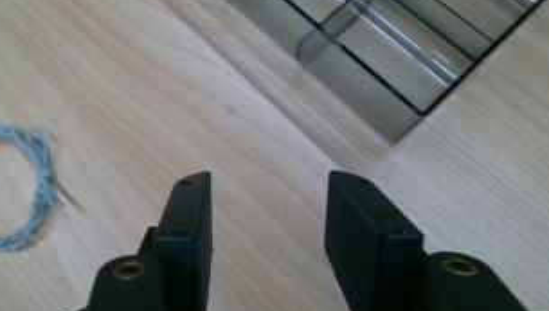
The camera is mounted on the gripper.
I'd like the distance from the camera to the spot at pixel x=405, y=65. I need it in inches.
roughly 8.2 inches
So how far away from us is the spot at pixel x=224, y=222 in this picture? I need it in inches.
roughly 7.1 inches
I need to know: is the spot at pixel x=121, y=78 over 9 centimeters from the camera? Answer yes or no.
yes
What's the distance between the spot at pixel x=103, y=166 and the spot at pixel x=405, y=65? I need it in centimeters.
roughly 16.0 centimeters
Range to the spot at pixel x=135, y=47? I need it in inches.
roughly 8.1 inches
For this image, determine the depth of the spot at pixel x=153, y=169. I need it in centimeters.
roughly 18.6 centimeters
